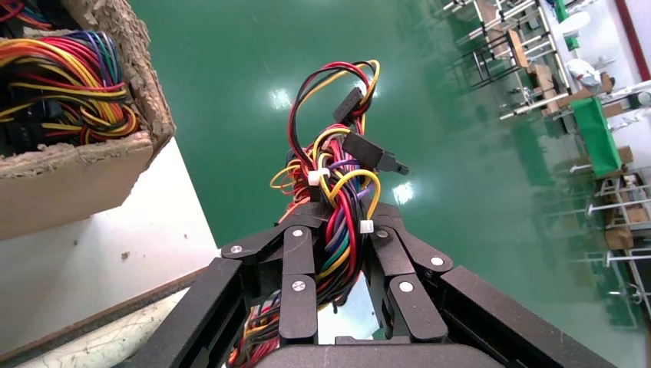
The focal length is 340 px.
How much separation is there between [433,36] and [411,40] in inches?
17.76

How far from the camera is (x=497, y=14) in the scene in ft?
12.552

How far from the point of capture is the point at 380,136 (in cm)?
232.6

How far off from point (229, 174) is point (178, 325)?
4.912ft

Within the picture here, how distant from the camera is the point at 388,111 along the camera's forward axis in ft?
8.097

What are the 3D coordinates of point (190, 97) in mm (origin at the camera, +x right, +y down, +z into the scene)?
(-603, -398, 1470)

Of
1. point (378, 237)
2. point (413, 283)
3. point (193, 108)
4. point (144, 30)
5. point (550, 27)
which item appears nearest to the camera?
point (413, 283)

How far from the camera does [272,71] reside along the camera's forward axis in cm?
181.0

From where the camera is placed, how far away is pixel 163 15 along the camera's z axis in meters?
1.465

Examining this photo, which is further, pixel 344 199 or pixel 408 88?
pixel 408 88

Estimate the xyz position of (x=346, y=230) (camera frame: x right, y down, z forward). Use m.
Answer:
(0.007, 0.016, 0.125)

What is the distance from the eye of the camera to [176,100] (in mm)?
1422

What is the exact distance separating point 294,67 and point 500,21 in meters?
3.017

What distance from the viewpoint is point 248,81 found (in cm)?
169.3

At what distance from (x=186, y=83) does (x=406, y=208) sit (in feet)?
5.163

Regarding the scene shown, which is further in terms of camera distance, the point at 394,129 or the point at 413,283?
the point at 394,129

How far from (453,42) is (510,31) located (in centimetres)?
54.5

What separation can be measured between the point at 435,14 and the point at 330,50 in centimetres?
191.1

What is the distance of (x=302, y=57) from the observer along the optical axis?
1.997 m

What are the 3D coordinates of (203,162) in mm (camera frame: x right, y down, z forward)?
(-536, -108, 1448)

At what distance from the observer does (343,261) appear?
0.405ft

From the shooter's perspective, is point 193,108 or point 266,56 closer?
point 193,108

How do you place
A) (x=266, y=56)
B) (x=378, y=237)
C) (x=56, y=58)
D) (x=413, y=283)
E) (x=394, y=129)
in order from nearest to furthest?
(x=413, y=283) → (x=378, y=237) → (x=56, y=58) → (x=266, y=56) → (x=394, y=129)
